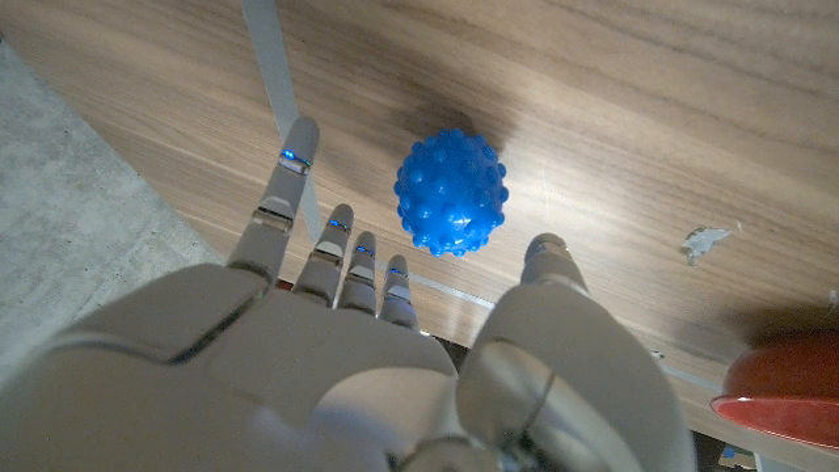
Estimate the blue knobbly stress ball's real width, not how big it looks in the image. Use cm. I'd say 5.4 centimetres.
Please report the distance between the lens and the blue knobbly stress ball. Use cm. The blue knobbly stress ball sits about 12.8 centimetres away.
